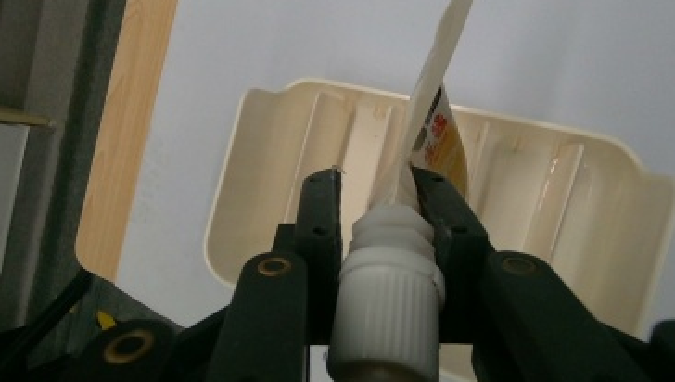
sensor-to-tray at (588,188) distance	261 mm
larger camera distance the spot at (540,269) or the spot at (475,177)	the spot at (475,177)
farther from lens, the spot at (169,138) or the spot at (43,117)	the spot at (43,117)
straight-line distance the spot at (475,177) to the tray at (588,188)	70 mm
farthest of the spot at (240,93) and the spot at (84,36)	the spot at (84,36)
camera range to the spot at (418,188)	109 mm
